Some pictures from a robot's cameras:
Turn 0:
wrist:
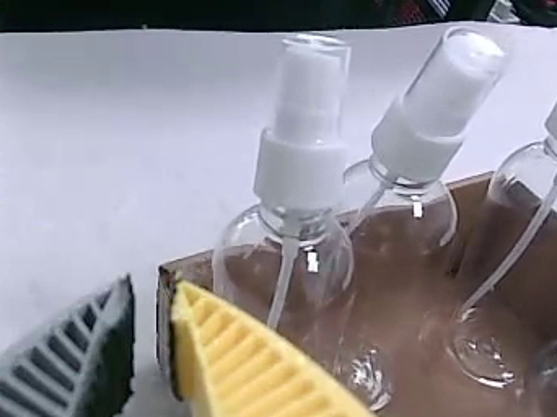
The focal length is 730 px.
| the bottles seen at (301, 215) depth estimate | 8.0 inches. |
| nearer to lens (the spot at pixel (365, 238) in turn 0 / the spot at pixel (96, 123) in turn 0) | The spot at pixel (365, 238) in turn 0. |
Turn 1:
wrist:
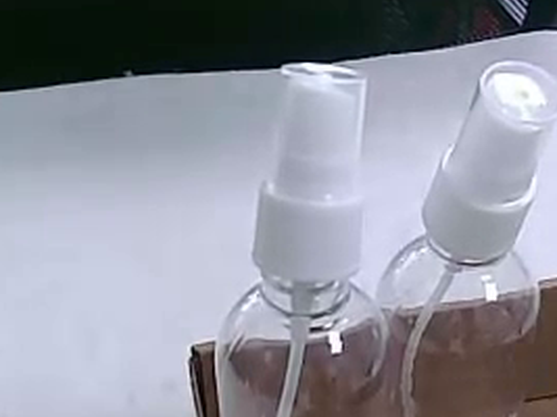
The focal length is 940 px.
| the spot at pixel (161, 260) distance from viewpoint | 15.7 inches. |
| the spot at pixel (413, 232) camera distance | 16.1 inches. |
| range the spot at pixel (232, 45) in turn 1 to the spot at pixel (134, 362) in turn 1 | 13.0 inches. |
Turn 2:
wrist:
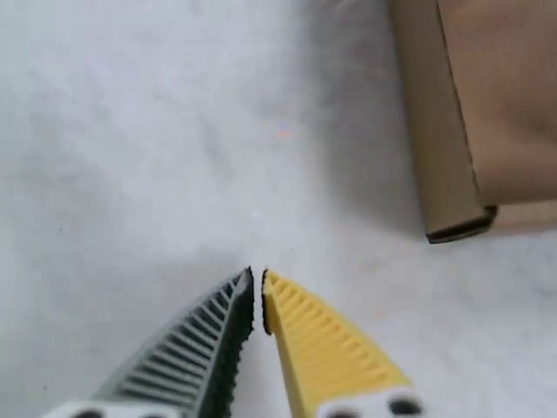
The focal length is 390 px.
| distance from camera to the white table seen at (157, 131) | 6.6 inches. |
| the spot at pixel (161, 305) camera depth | 6.0 inches. |
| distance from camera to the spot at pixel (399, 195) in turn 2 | 6.1 inches. |
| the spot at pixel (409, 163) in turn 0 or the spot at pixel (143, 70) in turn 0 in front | The spot at pixel (409, 163) in turn 0. |
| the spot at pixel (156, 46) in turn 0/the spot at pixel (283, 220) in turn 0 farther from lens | The spot at pixel (156, 46) in turn 0. |
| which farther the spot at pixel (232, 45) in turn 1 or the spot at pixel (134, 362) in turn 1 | The spot at pixel (232, 45) in turn 1. |
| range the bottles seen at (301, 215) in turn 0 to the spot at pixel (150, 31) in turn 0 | 13.3 inches. |
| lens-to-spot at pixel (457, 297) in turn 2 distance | 5.8 inches. |
